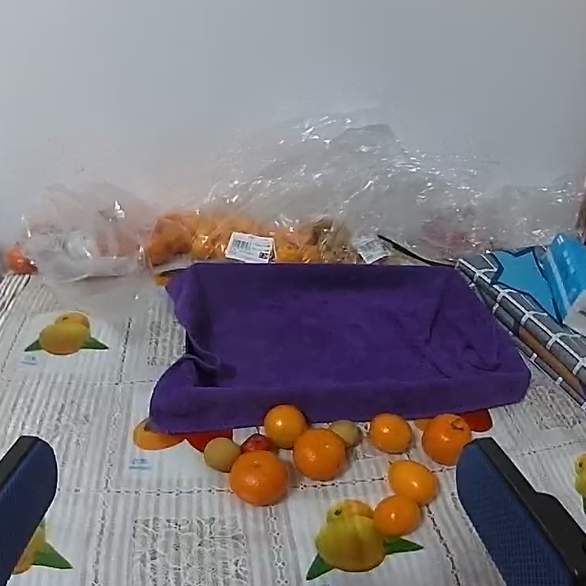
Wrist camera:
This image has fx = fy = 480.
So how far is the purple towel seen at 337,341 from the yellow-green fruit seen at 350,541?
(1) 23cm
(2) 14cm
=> 1
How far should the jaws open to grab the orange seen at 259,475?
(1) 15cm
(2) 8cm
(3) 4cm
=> 3
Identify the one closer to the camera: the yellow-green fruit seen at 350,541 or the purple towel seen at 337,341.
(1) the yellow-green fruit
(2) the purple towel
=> 1
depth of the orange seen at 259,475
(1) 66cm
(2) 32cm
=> 2
